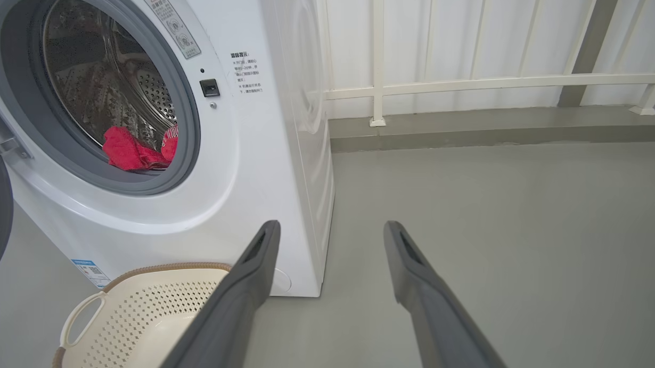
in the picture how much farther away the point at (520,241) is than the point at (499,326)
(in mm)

182 mm

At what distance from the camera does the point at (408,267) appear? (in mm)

81 mm

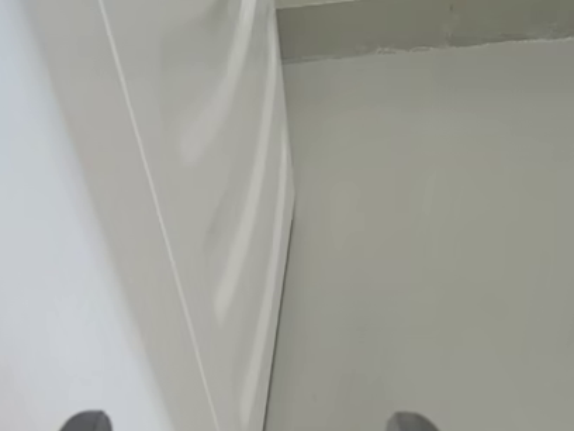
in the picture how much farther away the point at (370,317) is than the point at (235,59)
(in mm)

168 mm

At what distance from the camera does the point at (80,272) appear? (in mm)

230 mm

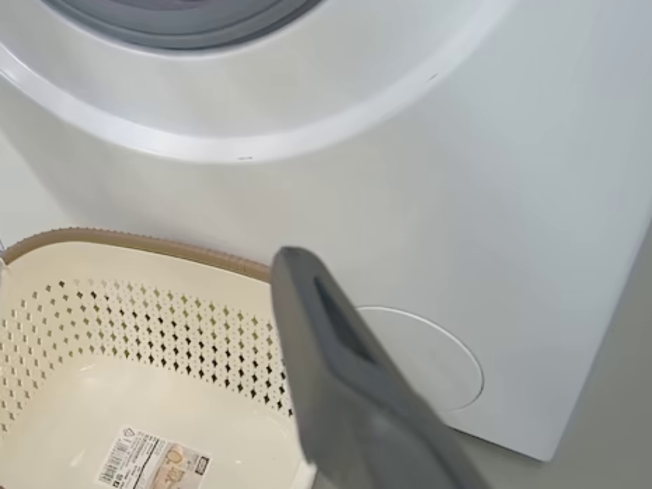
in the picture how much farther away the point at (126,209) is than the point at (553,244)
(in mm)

119 mm

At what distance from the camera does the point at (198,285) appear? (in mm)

555 mm

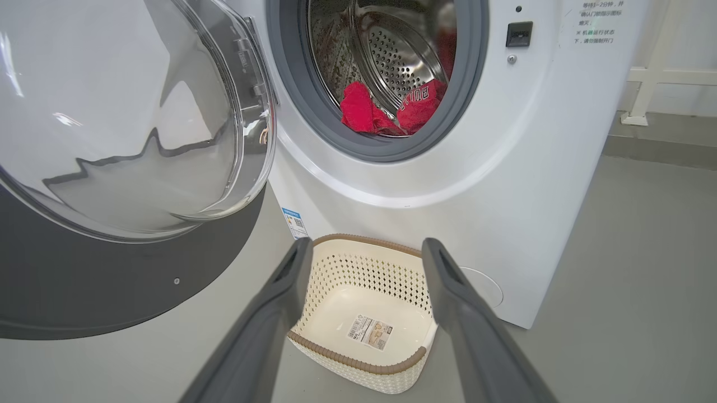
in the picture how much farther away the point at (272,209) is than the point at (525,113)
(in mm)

700 mm

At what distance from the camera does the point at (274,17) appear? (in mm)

410 mm

